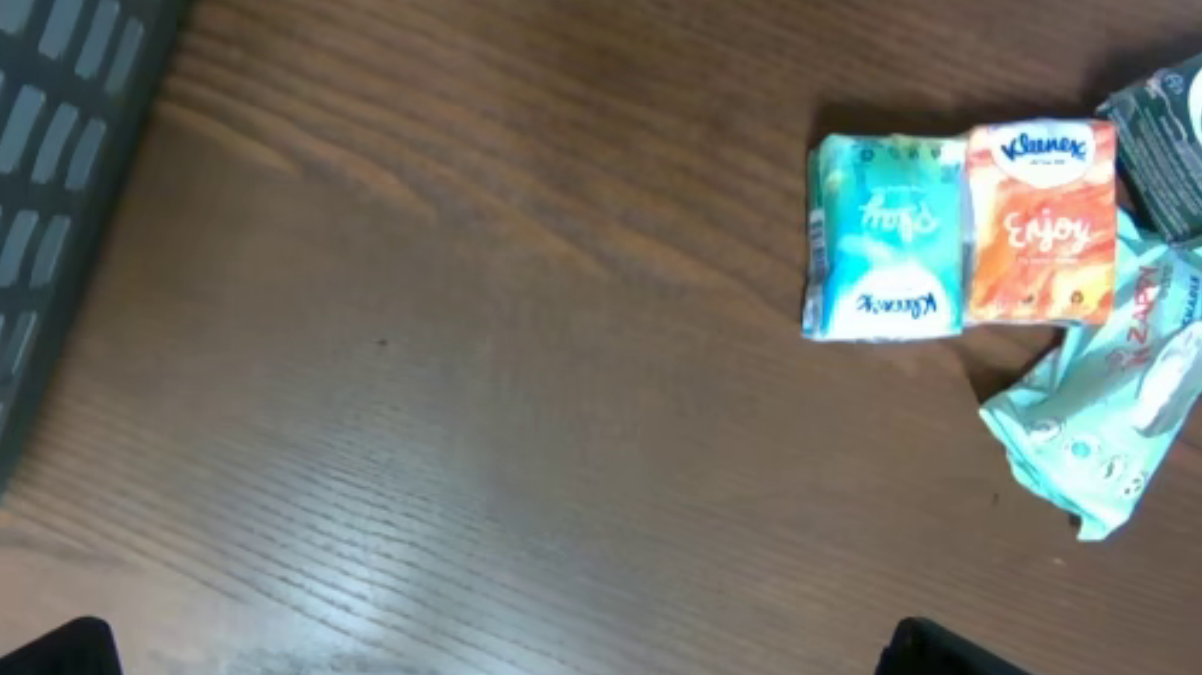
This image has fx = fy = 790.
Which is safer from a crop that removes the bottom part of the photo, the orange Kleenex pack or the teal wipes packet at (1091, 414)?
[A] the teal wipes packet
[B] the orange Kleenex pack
B
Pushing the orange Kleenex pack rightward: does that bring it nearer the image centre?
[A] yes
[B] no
B
